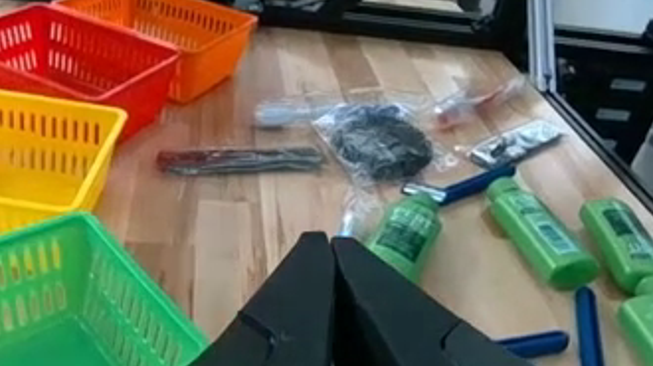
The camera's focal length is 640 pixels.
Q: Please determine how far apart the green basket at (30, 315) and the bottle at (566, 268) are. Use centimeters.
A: about 32.3 centimeters
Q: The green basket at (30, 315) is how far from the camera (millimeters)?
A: about 323 millimeters
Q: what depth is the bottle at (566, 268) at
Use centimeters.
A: about 41.0 centimeters
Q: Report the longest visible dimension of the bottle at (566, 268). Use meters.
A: about 0.093 meters
